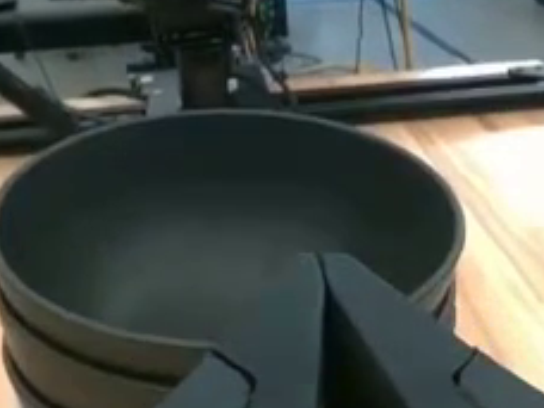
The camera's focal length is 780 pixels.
Compute the norm of the vector from the surface at <196, 285> to the surface at <134, 390>. (Unit: mm) Number only.
=> 107
How much distance separates the camera from the surface at <151, 289>, in mm? Number only.
=> 302
quick check: the surface at <134, 390> or the surface at <406, 337> closer to cam?
=> surface at <406, 337>
How far is the surface at <192, 201> from where the picture was taken, in mm? Number only.
=> 320
Please give distance of the surface at <151, 289> from the surface at <406, 337>. (Unit: mm) Number only.
=> 231
how far the surface at <153, 347> from the surface at <99, 120>
(Unit: mm) Number only.
=> 620
How far into the scene is the surface at <196, 285>, counting from the camera, in mm? Number only.
=> 307
Find the distance between the surface at <99, 120> and the camera. (Unit: mm) Number only.
=> 783
